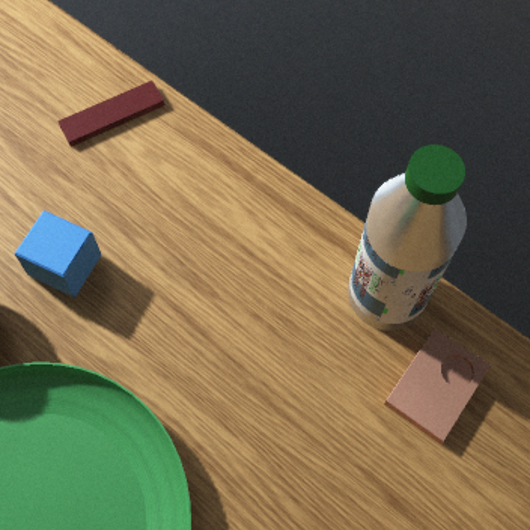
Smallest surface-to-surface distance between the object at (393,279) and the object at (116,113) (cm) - 20.7 cm
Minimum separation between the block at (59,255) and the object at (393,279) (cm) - 18.3 cm
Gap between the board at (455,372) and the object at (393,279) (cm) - 1.3 cm
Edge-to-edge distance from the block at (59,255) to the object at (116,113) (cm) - 7.6 cm
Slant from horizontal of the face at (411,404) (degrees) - 0°
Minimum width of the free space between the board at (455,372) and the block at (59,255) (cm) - 22.9 cm
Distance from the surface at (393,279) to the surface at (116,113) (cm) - 27.7 cm
